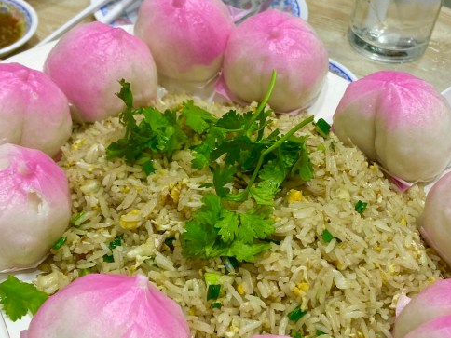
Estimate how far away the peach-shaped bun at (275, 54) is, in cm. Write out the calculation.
Endpoints: (223, 61), (328, 61)
True span ≈ 5.7 cm
Span in pixels = 328 − 223 = 105 px
Focal length ≈ 640 px
Depth = focal length × true span ÷ span in pixels = 640 × 5.7 ÷ 105 = 34.7 cm
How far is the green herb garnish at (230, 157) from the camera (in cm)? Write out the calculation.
Endpoints: (107, 157), (310, 157)
True span ≈ 9.3 cm
Span in pixels = 310 − 107 = 203 px
Depth = focal length × true span ÷ span in pixels = 640 × 9.3 ÷ 203 = 29.3 cm
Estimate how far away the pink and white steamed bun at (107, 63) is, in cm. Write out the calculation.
Endpoints: (84, 23), (140, 105)
True span ≈ 5.1 cm
Span in pixels = √((140 − 84)² + (105 − 23)²) = 99 px
Depth = focal length × true span ÷ span in pixels = 640 × 5.1 ÷ 99 = 33.0 cm
